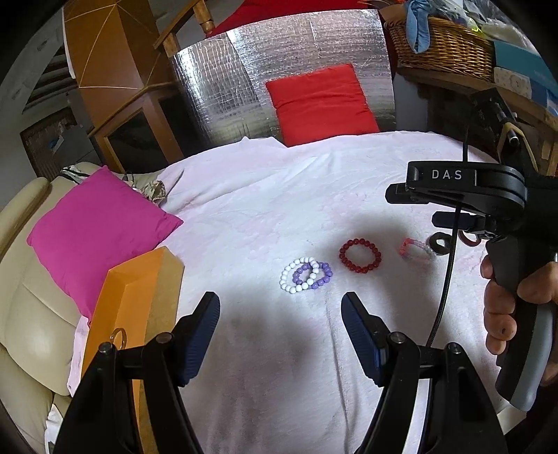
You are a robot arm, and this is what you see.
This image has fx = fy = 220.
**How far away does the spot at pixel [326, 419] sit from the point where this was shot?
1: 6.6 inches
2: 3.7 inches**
1

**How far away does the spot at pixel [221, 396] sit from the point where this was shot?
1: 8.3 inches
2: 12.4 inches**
1

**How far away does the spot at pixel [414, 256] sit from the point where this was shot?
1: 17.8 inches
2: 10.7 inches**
2

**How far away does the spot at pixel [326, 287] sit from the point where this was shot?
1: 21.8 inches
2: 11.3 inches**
2

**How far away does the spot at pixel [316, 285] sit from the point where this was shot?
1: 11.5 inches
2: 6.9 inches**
1

